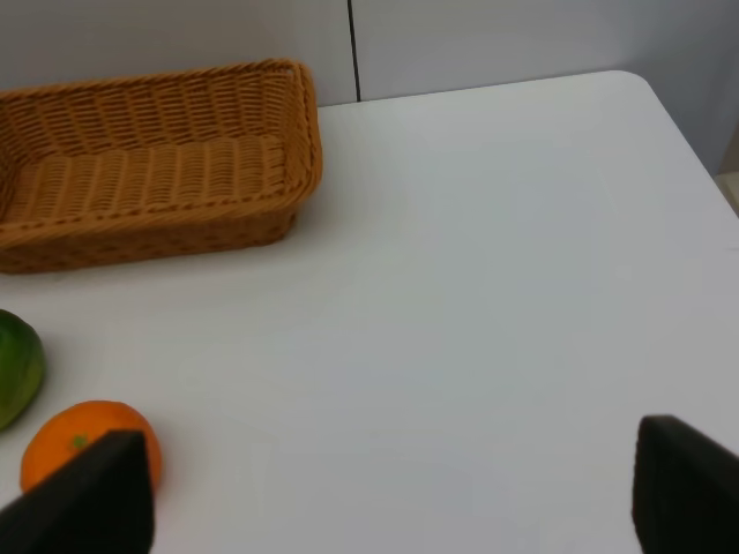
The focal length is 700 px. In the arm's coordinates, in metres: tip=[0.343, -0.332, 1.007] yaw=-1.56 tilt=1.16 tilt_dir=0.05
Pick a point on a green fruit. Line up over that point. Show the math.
Green fruit: at (21, 351)
Spot straight below the gripper: below the picture
Error right in the picture ≈ -0.226 m
Error up in the picture ≈ 0.209 m
Picture right, in the arm's axes = (cos(yaw), sin(yaw)) = (cos(-1.56), sin(-1.56)) = (0.011, -1.000)
Picture up, in the arm's axes = (-sin(yaw), cos(yaw)) = (1.000, 0.011)
Move = error right × picture right + error up × picture up = -0.226 × (0.011, -1.000) + 0.209 × (1.000, 0.011) = (0.207, 0.228) m
Goal = tip + move = (0.343, -0.332) + (0.207, 0.228) = (0.550, -0.104) m
Length of the move = √(0.207² + 0.228²) = 0.308 m
Lined up before the move (within 0.02 m)? 0.308 ≥ 0.02, so no
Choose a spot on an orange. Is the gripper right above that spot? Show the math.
Orange: at (75, 427)
Spot straight below the gripper: below the picture
Error right in the picture ≈ -0.168 m
Error up in the picture ≈ 0.143 m
Picture right, in the arm's axes = (cos(yaw), sin(yaw)) = (cos(-1.56), sin(-1.56)) = (0.011, -1.000)
Picture up, in the arm's axes = (-sin(yaw), cos(yaw)) = (1.000, 0.011)
Move = error right × picture right + error up × picture up = -0.168 × (0.011, -1.000) + 0.143 × (1.000, 0.011) = (0.141, 0.170) m
Goal = tip + move = (0.343, -0.332) + (0.141, 0.170) = (0.484, -0.162) m
Length of the move = √(0.141² + 0.170²) = 0.221 m
Lined up (within 0.02 m)? 0.221 ≥ 0.02, so no
